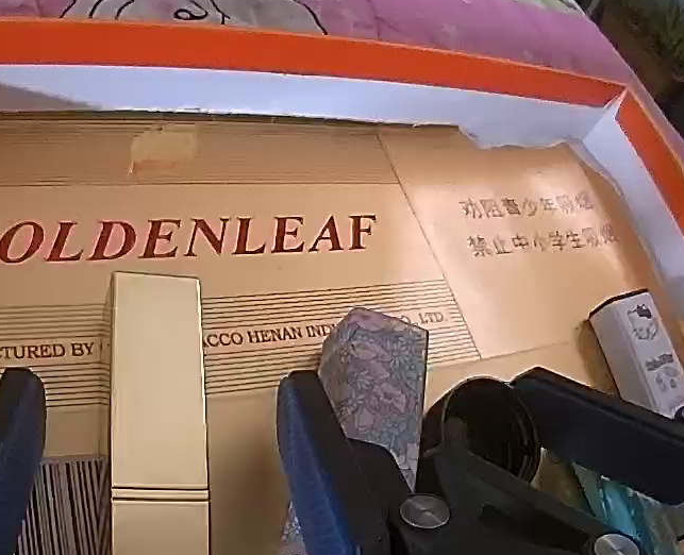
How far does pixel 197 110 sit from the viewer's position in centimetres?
18.0

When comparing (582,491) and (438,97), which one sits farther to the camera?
(438,97)

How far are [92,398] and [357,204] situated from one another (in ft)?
0.316

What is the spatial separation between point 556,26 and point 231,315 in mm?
279

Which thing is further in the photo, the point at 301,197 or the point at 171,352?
the point at 301,197

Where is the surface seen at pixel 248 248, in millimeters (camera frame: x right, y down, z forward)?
(-24, -7, 166)

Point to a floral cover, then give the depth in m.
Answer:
(380, 383), 0.134 m

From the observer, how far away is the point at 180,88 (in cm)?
17.3

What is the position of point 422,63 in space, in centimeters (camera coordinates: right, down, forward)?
(2.8, -6.6, 19.9)

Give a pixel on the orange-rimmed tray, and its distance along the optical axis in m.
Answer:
(178, 45), 0.160 m

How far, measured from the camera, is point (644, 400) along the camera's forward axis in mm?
184

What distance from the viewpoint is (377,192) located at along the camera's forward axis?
196 millimetres

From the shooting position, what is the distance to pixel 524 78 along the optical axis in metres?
0.222

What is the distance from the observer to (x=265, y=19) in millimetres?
223

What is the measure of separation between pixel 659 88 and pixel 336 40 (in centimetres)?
128.2

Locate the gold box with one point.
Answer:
(160, 424)

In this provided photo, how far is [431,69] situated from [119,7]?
10.6 centimetres

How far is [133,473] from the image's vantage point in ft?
0.346

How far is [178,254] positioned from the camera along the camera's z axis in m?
0.157

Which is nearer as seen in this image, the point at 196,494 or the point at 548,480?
the point at 196,494
